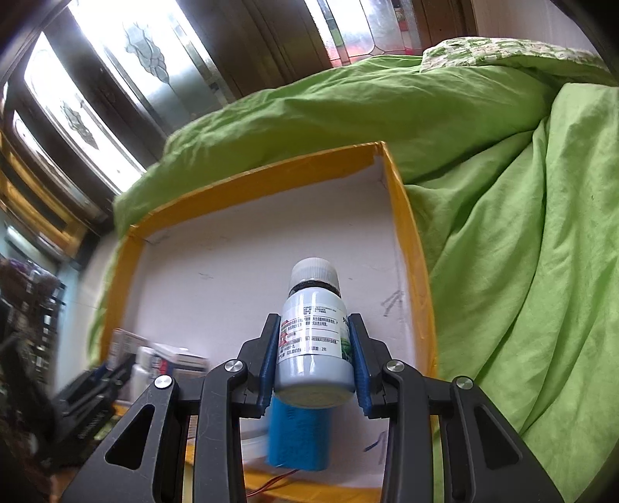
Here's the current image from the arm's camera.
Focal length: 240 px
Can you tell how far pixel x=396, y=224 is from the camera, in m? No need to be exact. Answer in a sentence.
Pixel x=396, y=224 sits 0.16m from the camera.
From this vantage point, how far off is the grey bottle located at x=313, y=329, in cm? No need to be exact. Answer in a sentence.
Looking through the camera, the grey bottle located at x=313, y=329 is about 10cm away.
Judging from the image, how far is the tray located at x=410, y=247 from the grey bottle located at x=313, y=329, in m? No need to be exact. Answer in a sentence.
The grey bottle located at x=313, y=329 lies at a distance from the tray located at x=410, y=247 of about 0.07m.
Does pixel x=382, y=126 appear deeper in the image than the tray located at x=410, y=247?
yep
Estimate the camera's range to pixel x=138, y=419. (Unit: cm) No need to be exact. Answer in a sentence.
From the viewpoint of this photo, pixel x=138, y=419 is 5cm away.
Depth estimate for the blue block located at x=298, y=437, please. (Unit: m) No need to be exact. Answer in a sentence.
The estimated depth of the blue block located at x=298, y=437 from the camera is 0.11m.
